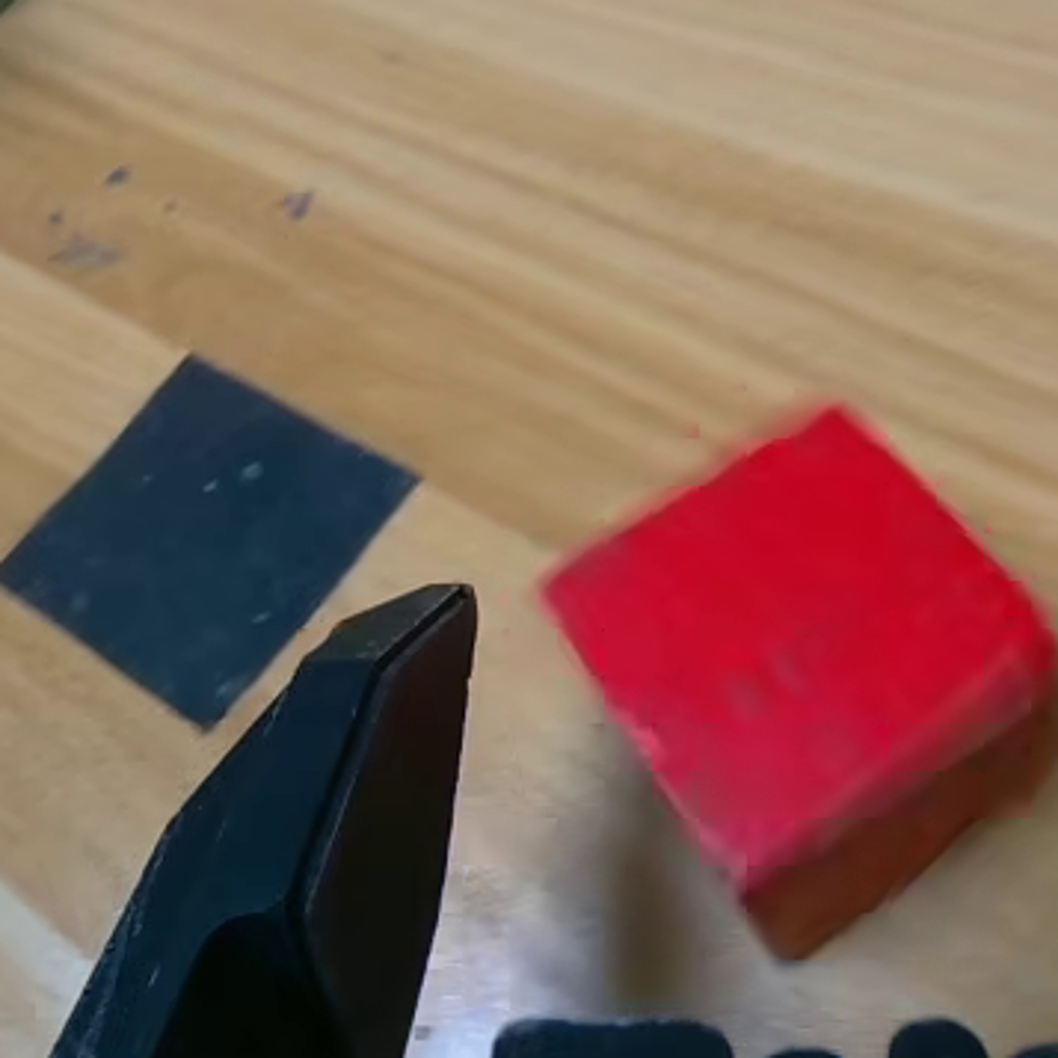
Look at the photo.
Q: More than 2.7 cm wide: is that true of the red block?
(A) Yes
(B) No
A: (A) Yes
Q: How far is the red block from me, looking through this camera?
(A) 4 cm
(B) 20 cm
(C) 6 cm
(D) 11 cm
A: (D) 11 cm
